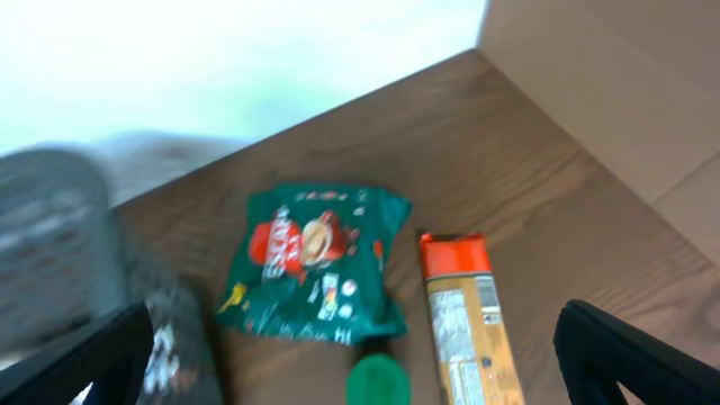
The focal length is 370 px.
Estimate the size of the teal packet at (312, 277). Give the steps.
Actual span ~ 20.0 cm
Edges: (310, 338), (316, 184)
Span in pixels = sqrt((316 - 310)**2 + (338 - 184)**2) = 154 px
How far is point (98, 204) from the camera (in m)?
0.260
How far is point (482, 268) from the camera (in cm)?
46.7
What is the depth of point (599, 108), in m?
0.529
